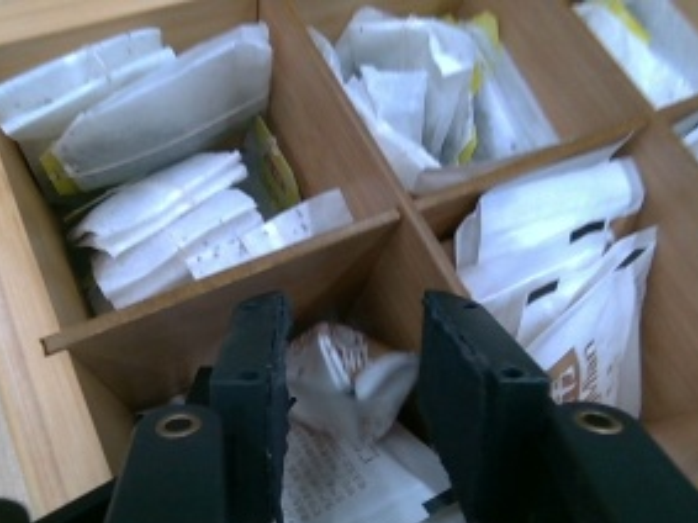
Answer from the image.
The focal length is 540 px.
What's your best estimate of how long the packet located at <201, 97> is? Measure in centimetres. 6.0
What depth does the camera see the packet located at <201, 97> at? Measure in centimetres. 12.9
